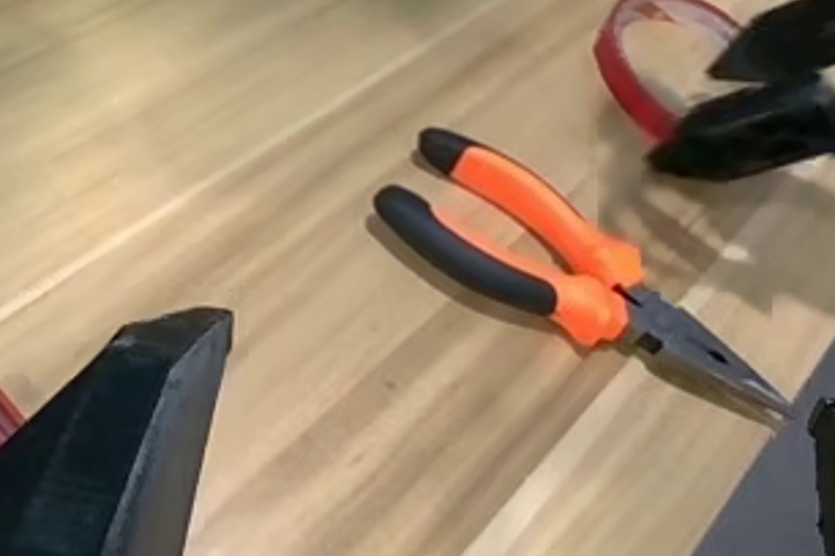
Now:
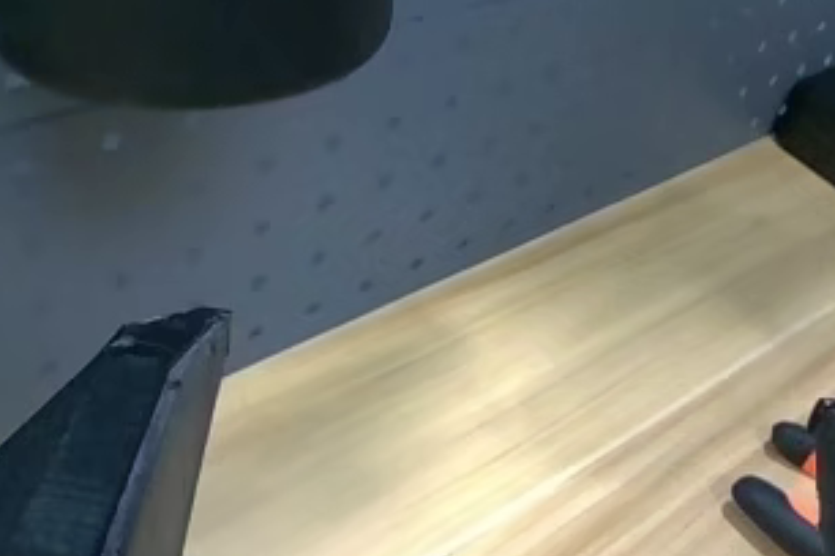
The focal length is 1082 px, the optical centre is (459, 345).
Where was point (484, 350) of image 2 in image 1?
[93, 55]
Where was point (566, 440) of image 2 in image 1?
[193, 154]
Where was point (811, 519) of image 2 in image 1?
[458, 229]
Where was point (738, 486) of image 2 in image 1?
[380, 197]
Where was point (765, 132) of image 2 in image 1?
out of view
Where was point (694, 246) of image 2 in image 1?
out of view
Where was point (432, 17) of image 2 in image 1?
out of view
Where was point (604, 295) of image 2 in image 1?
out of view
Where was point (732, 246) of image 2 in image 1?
out of view
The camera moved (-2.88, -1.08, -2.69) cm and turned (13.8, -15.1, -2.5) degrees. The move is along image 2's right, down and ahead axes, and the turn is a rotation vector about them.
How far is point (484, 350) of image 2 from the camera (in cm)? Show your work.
Match in image 1: (93, 55)
Lens distortion: small
With the camera's turn undone = (93, 55) rotated by (-13.8, 15.1, 2.5) degrees = (406, 323)
Shift in x = 406 - 484 = -78 px
Pixels from centre = 406 - 459 = -53 px
Depth = (focal length · move right - pixels from centre · move ahead) / shift = (1082 · (-2.88) - (-53) · (-2.69)) / (-78) = (-3116.16 - 142.57) / (-78) = -3258.73 / (-78) = 41.8 cm
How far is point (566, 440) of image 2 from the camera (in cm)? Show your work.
Match in image 1: (193, 154)
Lens distortion: small
With the camera's turn undone = (193, 154) rotated by (-13.8, 15.1, 2.5) degrees = (489, 415)
Shift in x = 489 - 566 = -77 px
Pixels from centre = 489 - 459 = 30 px
Depth = (focal length · move right - pixels from centre · move ahead) / shift = (1082 · (-2.88) - 30 · (-2.69)) / (-77) = (-3116.16 - (-80.7)) / (-77) = -3035.46 / (-77) = 39.4 cm
